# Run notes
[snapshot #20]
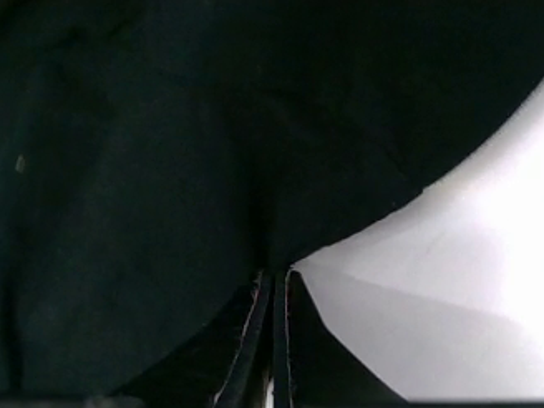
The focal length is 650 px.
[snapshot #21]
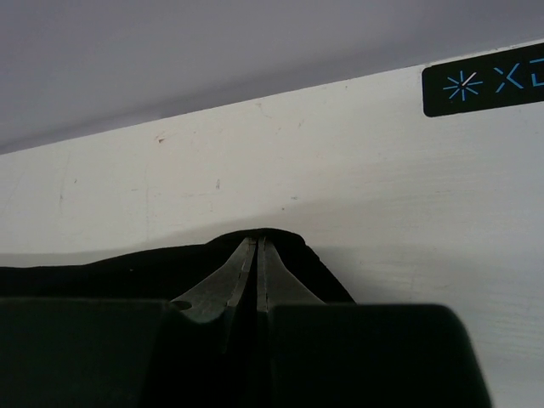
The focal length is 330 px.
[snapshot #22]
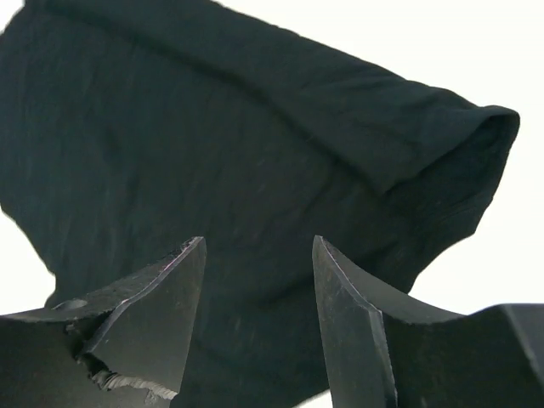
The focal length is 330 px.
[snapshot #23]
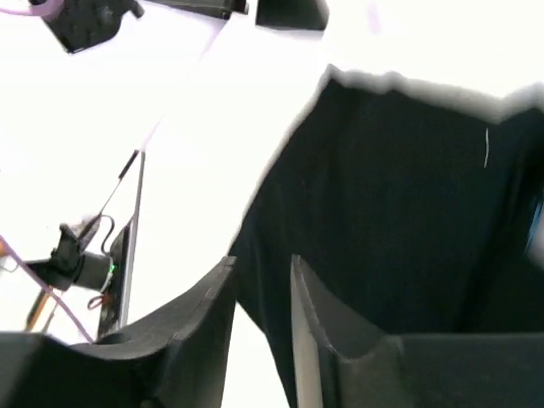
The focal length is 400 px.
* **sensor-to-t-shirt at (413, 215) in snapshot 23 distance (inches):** 8.5
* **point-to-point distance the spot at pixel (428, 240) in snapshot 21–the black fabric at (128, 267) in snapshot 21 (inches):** 8.6
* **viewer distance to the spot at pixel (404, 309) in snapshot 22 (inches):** 2.8
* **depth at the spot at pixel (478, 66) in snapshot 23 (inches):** 9.6
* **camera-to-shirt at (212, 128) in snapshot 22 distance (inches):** 14.3
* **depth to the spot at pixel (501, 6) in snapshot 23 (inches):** 9.7
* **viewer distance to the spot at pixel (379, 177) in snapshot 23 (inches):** 9.8
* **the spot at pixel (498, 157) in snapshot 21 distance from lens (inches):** 6.7
